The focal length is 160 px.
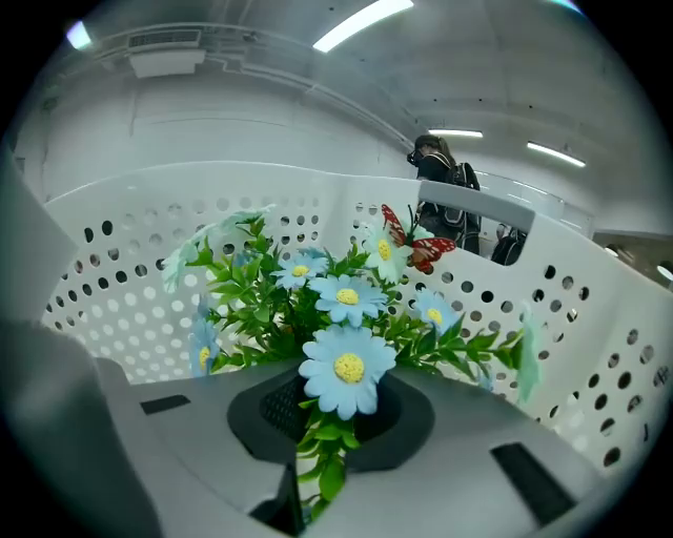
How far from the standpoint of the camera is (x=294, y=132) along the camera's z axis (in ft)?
7.33

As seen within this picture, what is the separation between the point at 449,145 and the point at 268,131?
4.64 m

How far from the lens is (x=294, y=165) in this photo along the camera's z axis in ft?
8.37

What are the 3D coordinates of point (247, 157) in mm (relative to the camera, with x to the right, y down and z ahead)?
(-1450, -1866, 2028)

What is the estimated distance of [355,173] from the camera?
339.0cm

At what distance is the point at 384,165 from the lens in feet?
12.26

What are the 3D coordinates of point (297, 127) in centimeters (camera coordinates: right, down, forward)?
(-71.9, -258.9, 220.4)

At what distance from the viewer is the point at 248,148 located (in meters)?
1.97

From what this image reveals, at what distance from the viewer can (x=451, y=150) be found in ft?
10.55

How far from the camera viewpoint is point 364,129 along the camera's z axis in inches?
114.56

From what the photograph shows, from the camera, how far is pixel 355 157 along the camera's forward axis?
3.17m

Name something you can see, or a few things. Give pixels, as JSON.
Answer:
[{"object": "flowers", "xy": [347, 368]}]
